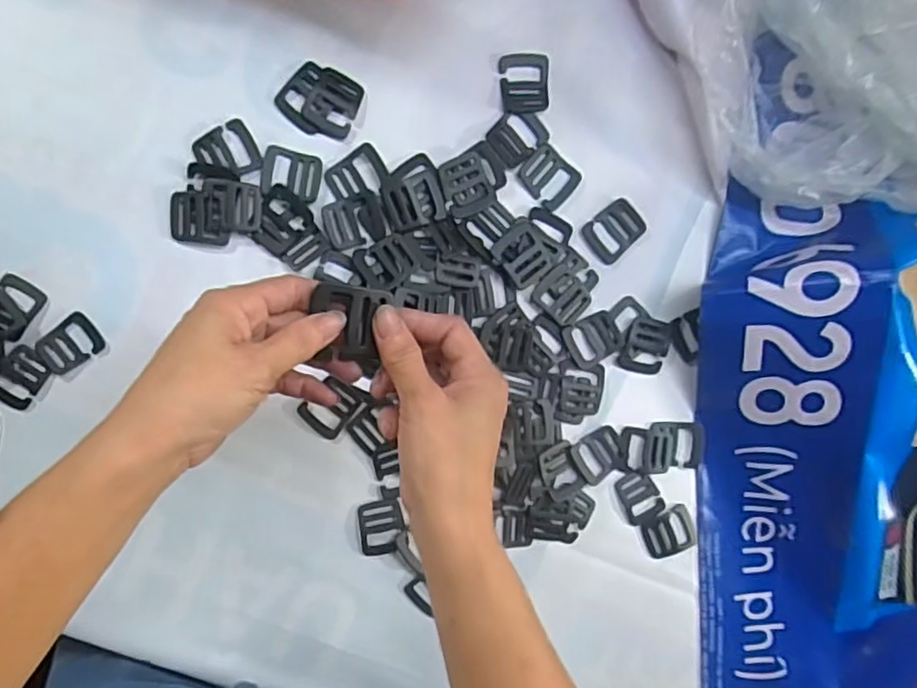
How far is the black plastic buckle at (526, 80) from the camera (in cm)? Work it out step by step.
Edge pixels: (523, 53), (523, 114)
True size ≈ 4.7 cm
Size in pixels = 114 - 53 = 61 px
Focal length ≈ 630 px
Distance = focal length * true size / size in pixels = 630 * 4.7 / 61 = 48.5 cm
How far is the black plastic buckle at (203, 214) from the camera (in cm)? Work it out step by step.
Edge pixels: (170, 234), (230, 234)
True size ≈ 4.4 cm
Size in pixels = 230 - 170 = 60 px
Distance = focal length * true size / size in pixels = 630 * 4.4 / 60 = 46.2 cm
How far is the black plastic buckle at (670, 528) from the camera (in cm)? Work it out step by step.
Edge pixels: (643, 542), (693, 522)
True size ≈ 4.6 cm
Size in pixels = sqrt((693 - 643)^2 + (542 - 522)^2) = 54 px
Distance = focal length * true size / size in pixels = 630 * 4.6 / 54 = 53.7 cm
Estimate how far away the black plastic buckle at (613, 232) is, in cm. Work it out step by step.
Edge pixels: (591, 252), (637, 211)
True size ≈ 4.9 cm
Size in pixels = sqrt((637 - 591)^2 + (252 - 211)^2) = 62 px
Distance = focal length * true size / size in pixels = 630 * 4.9 / 62 = 49.8 cm
